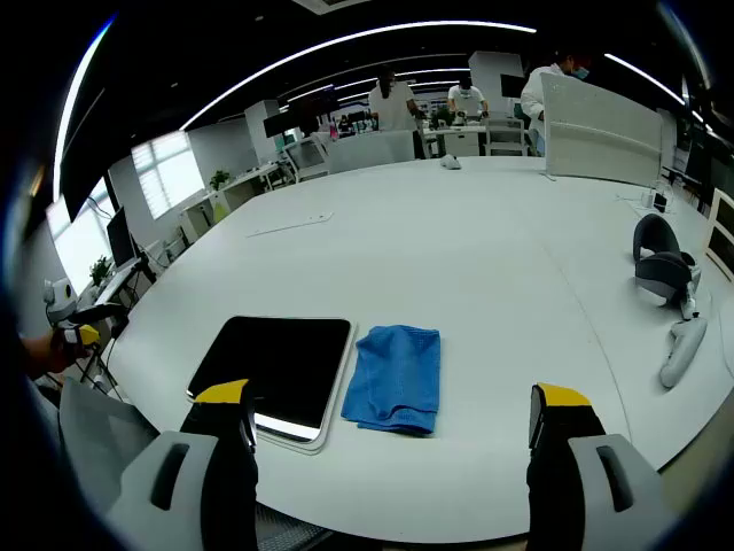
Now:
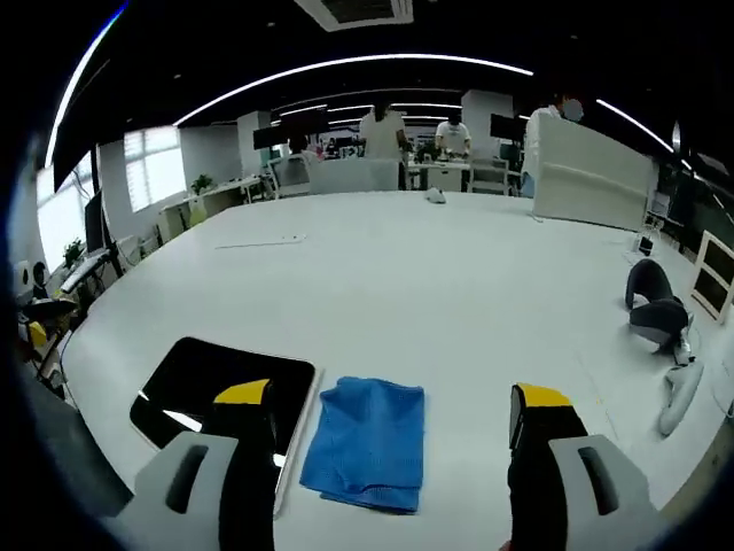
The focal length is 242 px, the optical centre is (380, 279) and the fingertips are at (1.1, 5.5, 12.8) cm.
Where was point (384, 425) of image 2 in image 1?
[407, 362]
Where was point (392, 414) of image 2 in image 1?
[414, 353]
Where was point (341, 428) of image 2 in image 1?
[373, 368]
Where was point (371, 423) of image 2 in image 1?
[396, 361]
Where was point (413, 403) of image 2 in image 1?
[430, 343]
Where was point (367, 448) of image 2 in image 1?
[393, 381]
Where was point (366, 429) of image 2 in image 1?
[392, 367]
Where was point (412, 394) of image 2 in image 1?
[429, 336]
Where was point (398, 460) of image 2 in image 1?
[418, 389]
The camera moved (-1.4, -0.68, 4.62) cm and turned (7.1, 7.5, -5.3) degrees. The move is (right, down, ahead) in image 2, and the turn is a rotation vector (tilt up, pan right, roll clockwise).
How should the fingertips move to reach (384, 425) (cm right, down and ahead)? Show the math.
Same point in image 1: (407, 362)
Lens distortion: too large to triangulate
Depth: about 16.0 cm
Right of the camera: about 0.3 cm
Down from the camera: about 11.2 cm
From the fingertips = (right, down, depth) - fingertips = (0.3, 11.2, 16.0) - (1.1, 5.5, 12.8) = (-0.8, 5.7, 3.2) cm
Between the fingers? no
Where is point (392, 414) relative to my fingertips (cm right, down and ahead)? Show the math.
Same point in image 1: (414, 353)
Lens distortion: too large to triangulate
Depth: about 17.0 cm
Right of the camera: about 0.9 cm
Down from the camera: about 10.8 cm
From the fingertips = (right, down, depth) - fingertips = (0.9, 10.8, 17.0) - (1.1, 5.5, 12.8) = (-0.2, 5.3, 4.2) cm
Between the fingers? no
